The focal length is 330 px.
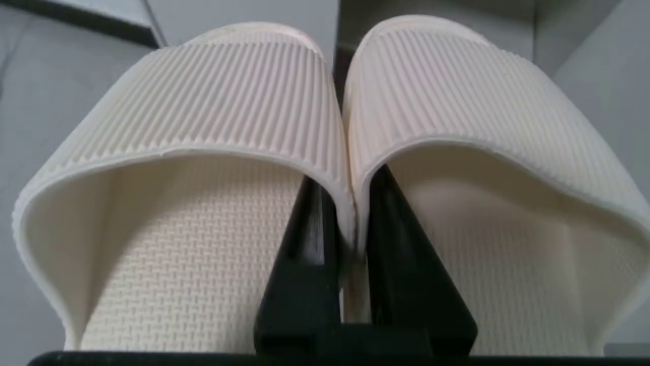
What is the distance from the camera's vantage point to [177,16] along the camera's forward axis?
33.9 centimetres

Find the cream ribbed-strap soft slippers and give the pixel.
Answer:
[203,132]
